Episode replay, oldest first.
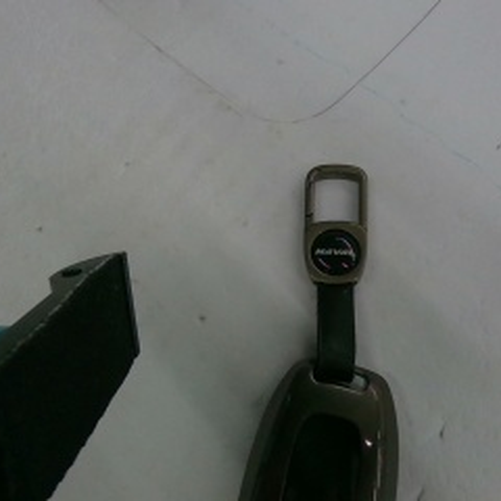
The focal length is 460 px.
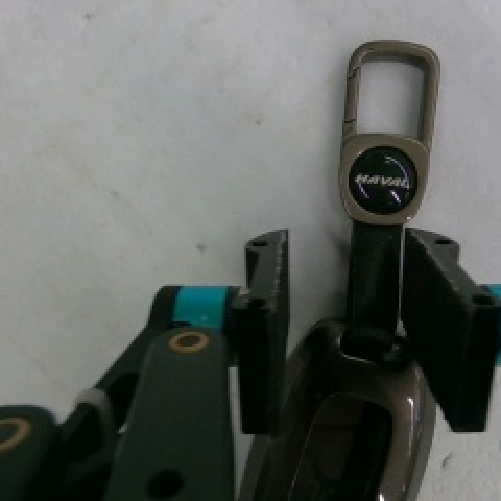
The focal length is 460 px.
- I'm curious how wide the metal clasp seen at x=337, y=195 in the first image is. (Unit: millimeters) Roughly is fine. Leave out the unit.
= 20
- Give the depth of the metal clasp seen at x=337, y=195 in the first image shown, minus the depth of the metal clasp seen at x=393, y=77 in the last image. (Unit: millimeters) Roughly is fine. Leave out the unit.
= 48
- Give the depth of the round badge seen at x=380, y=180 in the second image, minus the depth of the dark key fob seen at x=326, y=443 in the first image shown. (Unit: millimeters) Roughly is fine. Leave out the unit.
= -28
